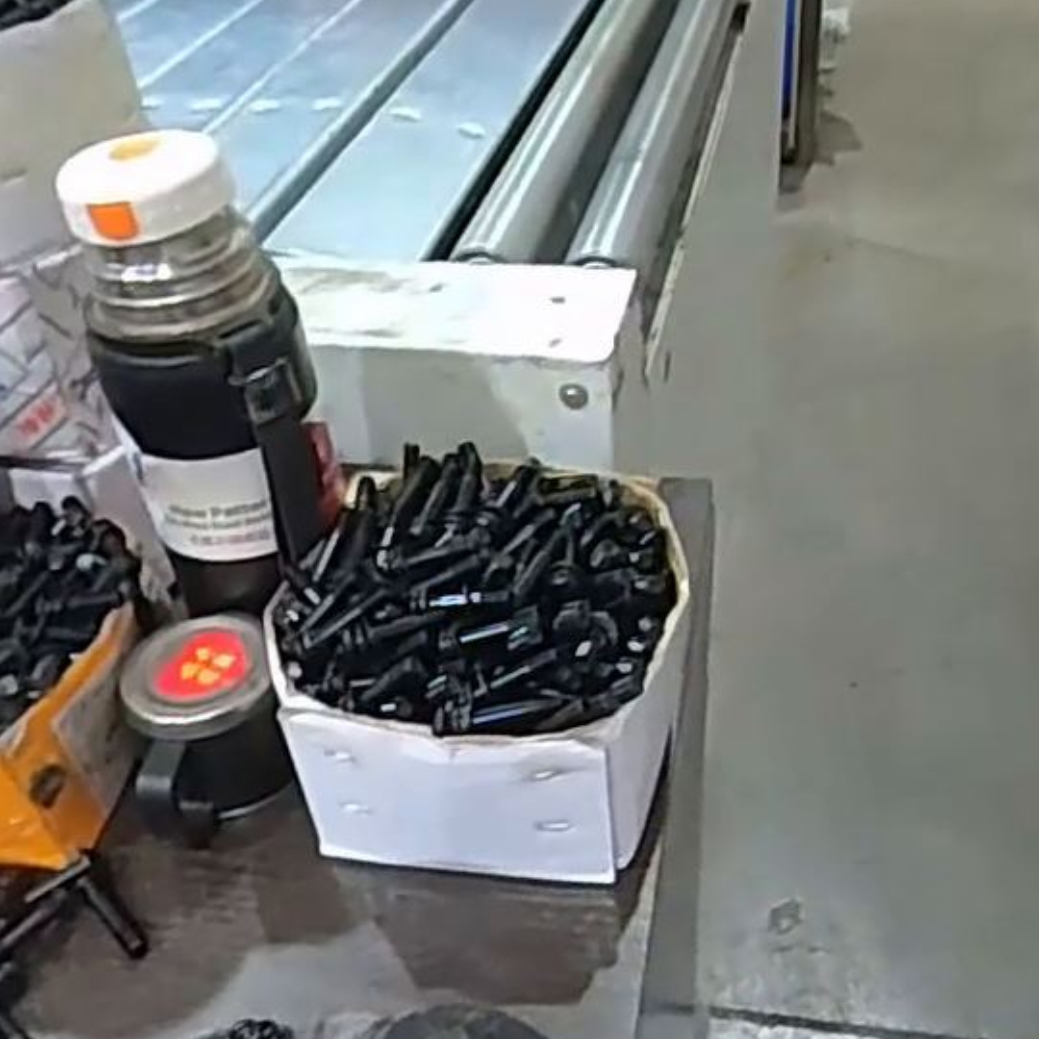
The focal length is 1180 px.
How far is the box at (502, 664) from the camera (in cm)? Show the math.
Endpoints: (469, 443), (469, 873)
Physical size ≈ 17.2 cm
Size in the image = 873 − 443 = 430 px
Distance from the camera = focal length × physical size ÷ size in the image = 1180 × 17.2 ÷ 430 = 47.2 cm
